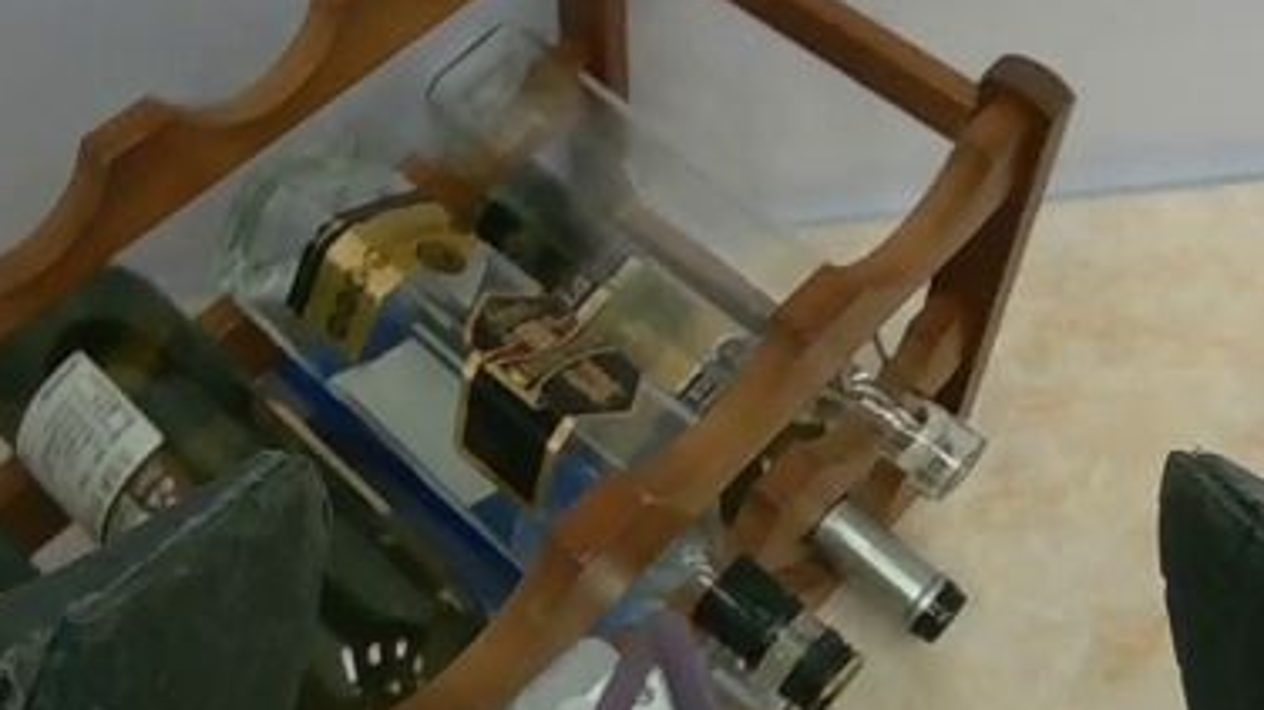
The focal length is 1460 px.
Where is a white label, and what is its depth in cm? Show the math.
Location: (92, 442)
Edges: (50, 494), (136, 408)
Apparent size = sqrt((136 - 50)^2 + (494 - 408)^2) = 122 px
Real size ≈ 4.2 cm
Depth = focal length * real size / apparent size = 1460 * 4.2 / 122 = 50.3 cm
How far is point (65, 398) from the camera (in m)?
0.475
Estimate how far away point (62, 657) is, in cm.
9.2
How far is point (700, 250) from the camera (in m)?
0.554
